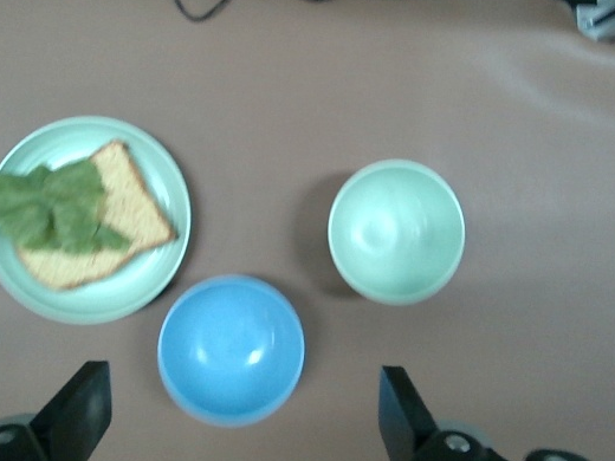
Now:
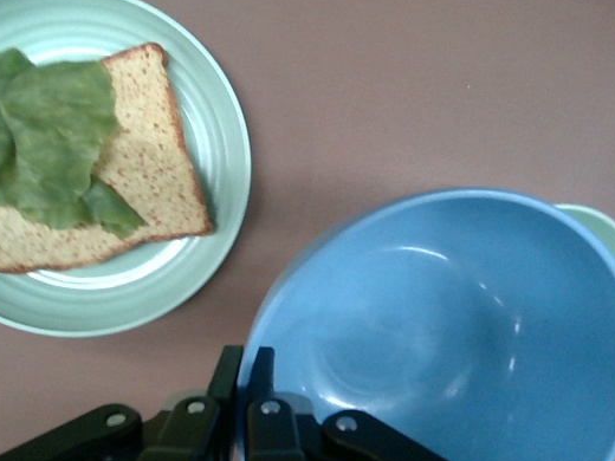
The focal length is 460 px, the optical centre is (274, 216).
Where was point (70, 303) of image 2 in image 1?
[103, 301]
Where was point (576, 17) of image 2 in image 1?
[378, 46]
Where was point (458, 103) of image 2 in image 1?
[314, 121]
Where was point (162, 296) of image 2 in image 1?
[155, 283]
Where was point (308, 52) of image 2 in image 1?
[210, 118]
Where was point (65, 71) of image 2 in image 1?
[71, 167]
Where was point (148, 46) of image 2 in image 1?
[114, 141]
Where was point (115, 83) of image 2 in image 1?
[99, 166]
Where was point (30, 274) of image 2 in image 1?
[76, 289]
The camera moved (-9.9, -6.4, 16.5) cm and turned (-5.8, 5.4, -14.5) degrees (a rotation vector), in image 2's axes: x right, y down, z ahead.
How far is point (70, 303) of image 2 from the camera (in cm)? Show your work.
Match in image 1: (103, 301)
Lens distortion: small
Corrected for the turn = (103, 301) rotated by (5.8, -5.4, 14.5) degrees = (43, 204)
Parallax in y = 204 − 303 = -99 px
Pixels from centre = 204 − 216 = -12 px
Depth = (focal length × move down − pixels from centre × move ahead) / parallax = (460 × (-6.4) − (-12) × 16.5) / (-99) = (-2944 − (-198)) / (-99) = -2746 / (-99) = 27.7 cm
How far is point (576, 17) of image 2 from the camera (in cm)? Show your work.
Match in image 1: (378, 46)
Lens distortion: small
Corrected for the turn = (378, 46) rotated by (5.8, -5.4, 14.5) degrees = (383, 23)
Parallax in x = 383 − 576 = -193 px
Pixels from centre = 383 − 274 = 109 px
Depth = (focal length × move right − pixels from centre × move ahead) / parallax = (460 × (-9.9) − 109 × 16.5) / (-193) = (-4554 − 1798.5) / (-193) = -6352.5 / (-193) = 32.9 cm
